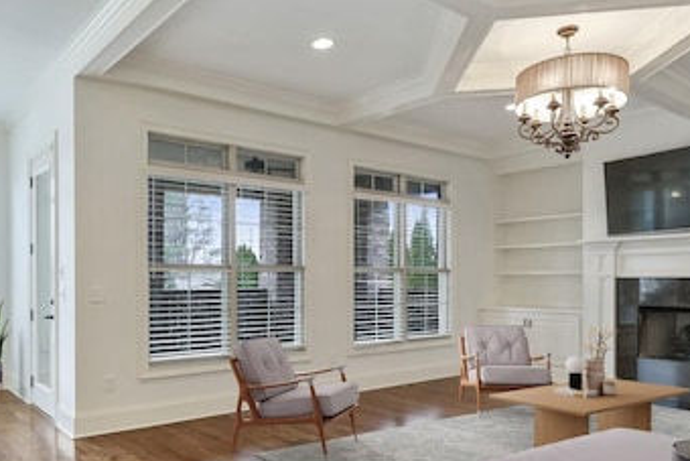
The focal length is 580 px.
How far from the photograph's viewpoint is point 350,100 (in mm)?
6154

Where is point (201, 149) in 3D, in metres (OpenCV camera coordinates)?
(-1.36, -0.74, 5.34)

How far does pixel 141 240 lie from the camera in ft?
15.5

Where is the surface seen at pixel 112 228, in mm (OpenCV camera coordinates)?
(-1937, -18, 4564)

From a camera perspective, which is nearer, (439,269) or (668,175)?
(668,175)

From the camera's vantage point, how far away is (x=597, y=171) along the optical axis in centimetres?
712

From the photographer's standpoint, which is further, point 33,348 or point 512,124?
point 512,124

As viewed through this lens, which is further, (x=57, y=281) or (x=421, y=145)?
(x=421, y=145)

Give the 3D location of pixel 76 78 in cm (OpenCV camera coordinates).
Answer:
(-214, -120, 443)

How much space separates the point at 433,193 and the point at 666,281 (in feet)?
8.77

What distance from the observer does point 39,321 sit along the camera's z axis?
17.1 feet

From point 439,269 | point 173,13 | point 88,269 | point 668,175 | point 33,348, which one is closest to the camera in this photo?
point 173,13

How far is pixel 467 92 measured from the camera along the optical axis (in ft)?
18.0

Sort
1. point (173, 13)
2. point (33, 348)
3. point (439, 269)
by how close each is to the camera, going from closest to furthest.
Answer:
point (173, 13) → point (33, 348) → point (439, 269)

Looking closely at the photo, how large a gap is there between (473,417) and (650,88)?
316 cm

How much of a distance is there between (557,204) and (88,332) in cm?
625

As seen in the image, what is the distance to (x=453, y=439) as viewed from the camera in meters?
4.51

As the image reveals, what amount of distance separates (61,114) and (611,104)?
4.12 metres

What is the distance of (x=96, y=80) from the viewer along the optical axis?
4.58 meters

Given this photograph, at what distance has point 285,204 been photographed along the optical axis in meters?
5.96

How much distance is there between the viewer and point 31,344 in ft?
17.3

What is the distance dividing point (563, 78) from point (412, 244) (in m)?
3.52

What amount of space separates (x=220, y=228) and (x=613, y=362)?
4.56m
